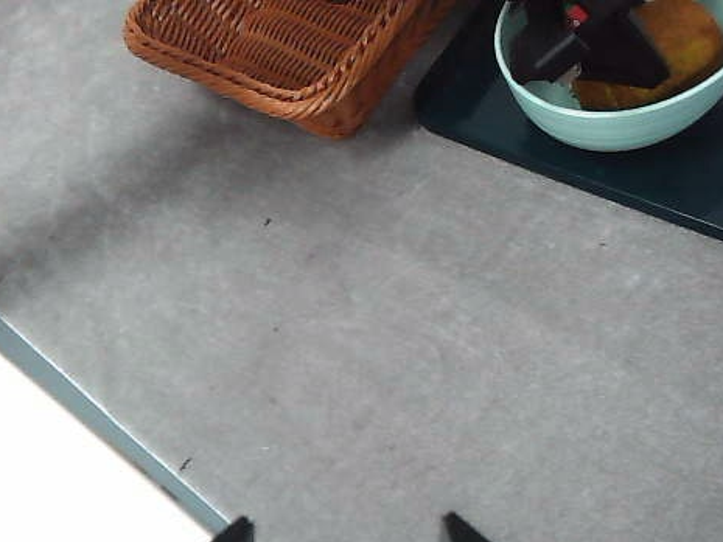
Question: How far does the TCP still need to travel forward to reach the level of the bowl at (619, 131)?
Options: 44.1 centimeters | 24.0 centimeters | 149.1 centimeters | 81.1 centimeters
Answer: 24.0 centimeters

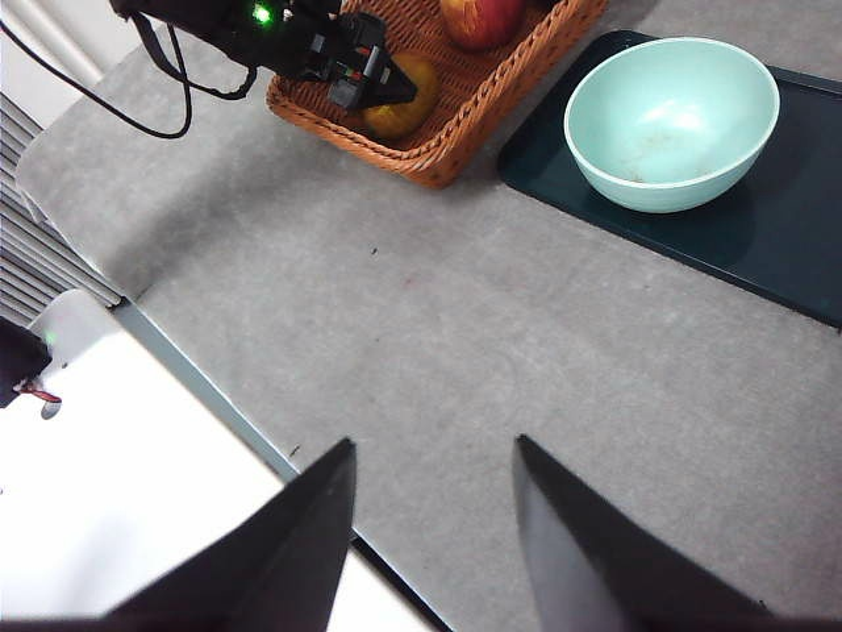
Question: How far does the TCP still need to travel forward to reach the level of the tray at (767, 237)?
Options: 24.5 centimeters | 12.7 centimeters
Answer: 24.5 centimeters

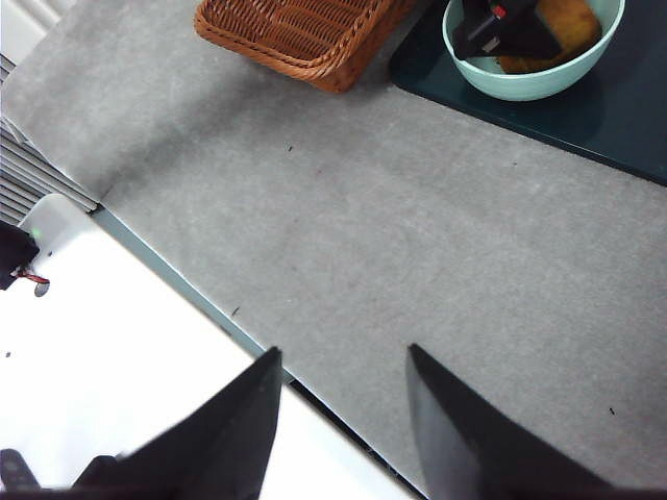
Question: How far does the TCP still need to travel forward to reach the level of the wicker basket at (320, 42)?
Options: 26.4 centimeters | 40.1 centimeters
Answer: 40.1 centimeters

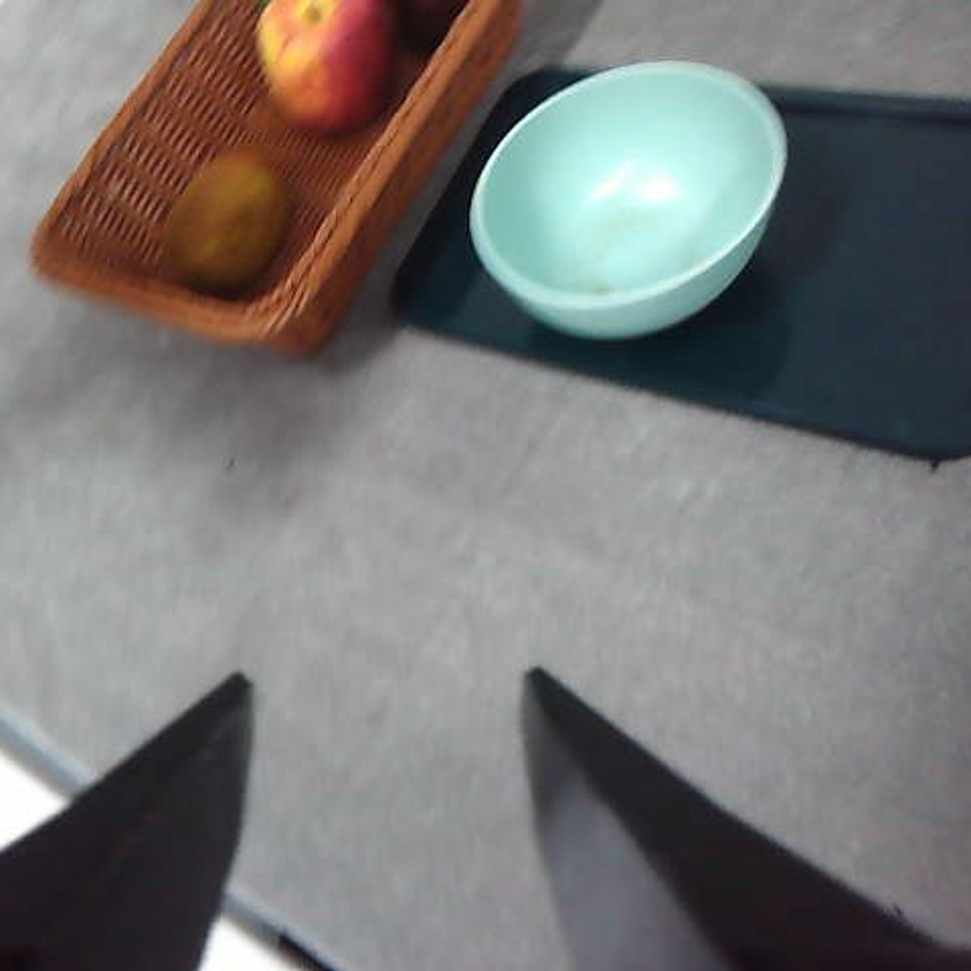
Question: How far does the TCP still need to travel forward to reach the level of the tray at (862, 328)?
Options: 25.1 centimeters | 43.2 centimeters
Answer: 25.1 centimeters

